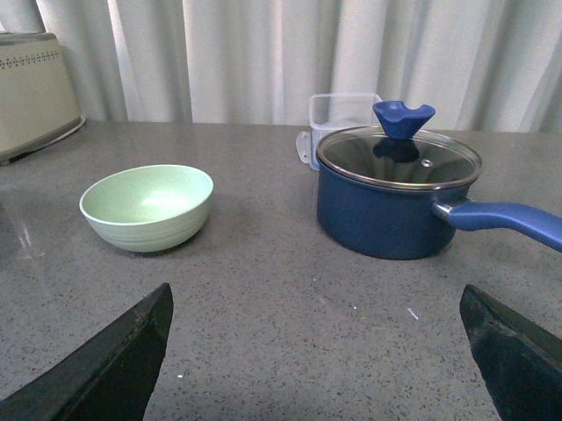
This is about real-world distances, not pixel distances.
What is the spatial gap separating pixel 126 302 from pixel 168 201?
155 mm

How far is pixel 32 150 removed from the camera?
627mm

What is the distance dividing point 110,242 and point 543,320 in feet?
1.322

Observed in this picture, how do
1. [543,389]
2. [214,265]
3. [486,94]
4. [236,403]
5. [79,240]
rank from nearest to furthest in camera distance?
[543,389] → [236,403] → [214,265] → [79,240] → [486,94]

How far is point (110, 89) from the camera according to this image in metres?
0.767

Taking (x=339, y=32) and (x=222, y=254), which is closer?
(x=222, y=254)

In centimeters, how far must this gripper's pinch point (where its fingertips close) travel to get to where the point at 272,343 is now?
19.1

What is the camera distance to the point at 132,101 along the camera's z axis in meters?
0.761

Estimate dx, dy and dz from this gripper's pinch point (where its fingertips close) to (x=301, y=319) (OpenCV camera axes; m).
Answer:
(0.009, 0.066, 0.194)

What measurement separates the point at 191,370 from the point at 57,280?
179 millimetres

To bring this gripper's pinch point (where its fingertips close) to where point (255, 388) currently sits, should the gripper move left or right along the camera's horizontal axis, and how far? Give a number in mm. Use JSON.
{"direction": "left", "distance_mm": 26}

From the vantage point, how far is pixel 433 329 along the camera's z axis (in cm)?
28.6

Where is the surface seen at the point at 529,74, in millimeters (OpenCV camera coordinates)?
(486, -276, 677)

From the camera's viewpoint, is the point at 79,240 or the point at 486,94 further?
the point at 486,94

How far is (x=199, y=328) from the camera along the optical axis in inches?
11.26

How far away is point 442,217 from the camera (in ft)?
1.041

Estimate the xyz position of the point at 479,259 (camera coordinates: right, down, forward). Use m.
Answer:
(0.208, 0.047, 0.365)

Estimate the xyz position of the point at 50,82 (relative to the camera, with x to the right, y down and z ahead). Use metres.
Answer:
(-0.440, -0.253, 0.659)

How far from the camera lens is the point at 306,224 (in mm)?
421

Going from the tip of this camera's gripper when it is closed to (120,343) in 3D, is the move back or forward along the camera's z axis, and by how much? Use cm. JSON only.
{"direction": "back", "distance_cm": 2.7}

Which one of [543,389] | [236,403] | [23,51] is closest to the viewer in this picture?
[543,389]

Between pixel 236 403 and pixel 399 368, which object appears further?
pixel 399 368

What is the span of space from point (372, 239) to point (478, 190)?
248 mm

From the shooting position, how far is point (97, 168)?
563mm

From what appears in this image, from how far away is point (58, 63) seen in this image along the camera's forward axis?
2.225 feet

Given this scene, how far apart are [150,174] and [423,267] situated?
1.077 feet

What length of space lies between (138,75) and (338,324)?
675 mm
